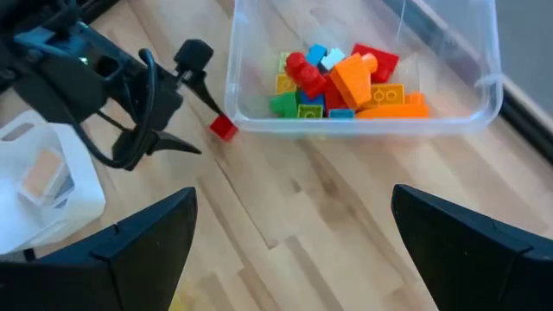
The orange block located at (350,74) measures 4.5 cm across.
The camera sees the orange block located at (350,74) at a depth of 36.6 cm.
